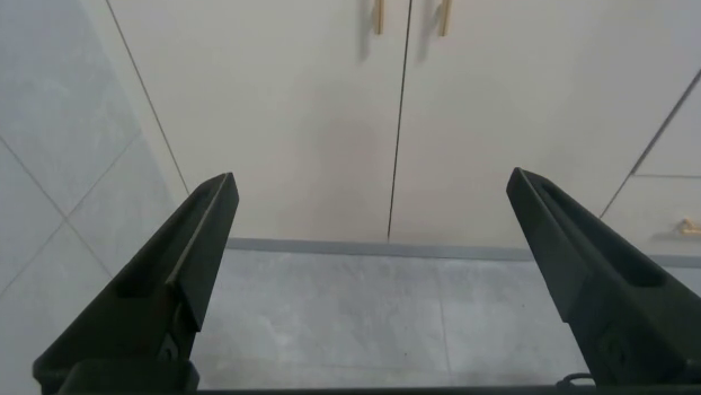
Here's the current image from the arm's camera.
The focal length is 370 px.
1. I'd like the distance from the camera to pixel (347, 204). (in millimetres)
Around 730 mm.
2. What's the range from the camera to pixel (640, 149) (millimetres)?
Around 595 mm.
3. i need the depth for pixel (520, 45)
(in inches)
Around 18.9 in.
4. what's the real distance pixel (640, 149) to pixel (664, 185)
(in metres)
Around 0.115 m.
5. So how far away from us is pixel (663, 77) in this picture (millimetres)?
Around 509 mm.
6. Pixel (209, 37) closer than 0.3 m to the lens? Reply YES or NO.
NO.
